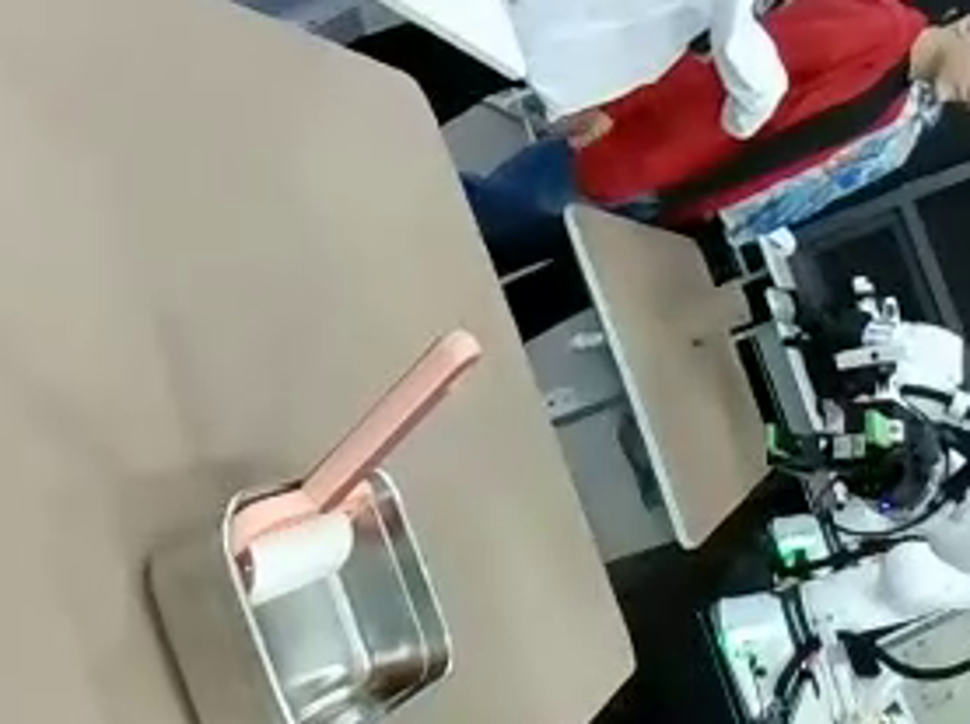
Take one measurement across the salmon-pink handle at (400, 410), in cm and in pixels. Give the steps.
Real size ≈ 10.5 cm
Edges: (313, 502), (470, 337)
Size in pixels = √((470 − 313)² + (502 − 337)²) = 228 px
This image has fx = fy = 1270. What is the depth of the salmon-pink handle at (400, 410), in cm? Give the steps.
Depth = focal length × real size ÷ size in pixels = 1270 × 10.5 ÷ 228 = 58.5 cm
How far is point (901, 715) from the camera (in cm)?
290.2
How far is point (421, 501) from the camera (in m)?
0.853
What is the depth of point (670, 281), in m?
2.544
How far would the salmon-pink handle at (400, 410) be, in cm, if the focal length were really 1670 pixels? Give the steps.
Depth = focal length × real size ÷ size in pixels = 1670 × 10.5 ÷ 228 = 76.9 cm
